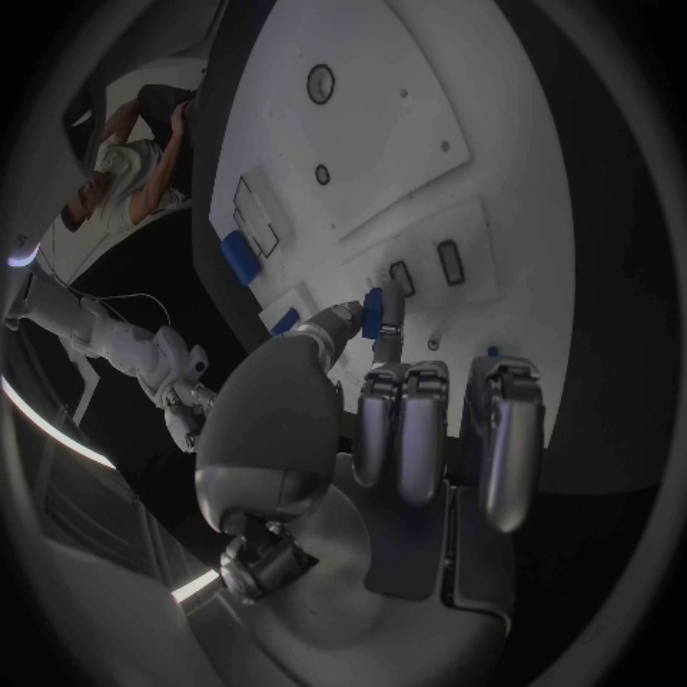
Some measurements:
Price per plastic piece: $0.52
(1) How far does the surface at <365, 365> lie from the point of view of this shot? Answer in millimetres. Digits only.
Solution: 254
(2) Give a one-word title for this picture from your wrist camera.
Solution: Grasping
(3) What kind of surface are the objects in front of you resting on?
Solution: They are resting on a white tabletop with a curved look from the wide-angle lens.
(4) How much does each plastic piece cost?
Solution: Each plastic piece costs $0.52.
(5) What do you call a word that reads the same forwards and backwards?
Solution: A palindrome
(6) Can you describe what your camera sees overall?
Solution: My metallic robot hand is reaching over a pale work surface, with a blue piece held at the fingertips. Flat panels with dark-outlined shapes and a few other blue pieces lie nearby. Off to the left are another robotic arm and a seated person in a light T-shirt, and the whole view is dark and rounded at the edges.
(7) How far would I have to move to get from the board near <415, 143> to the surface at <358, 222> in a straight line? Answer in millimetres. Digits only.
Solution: 60
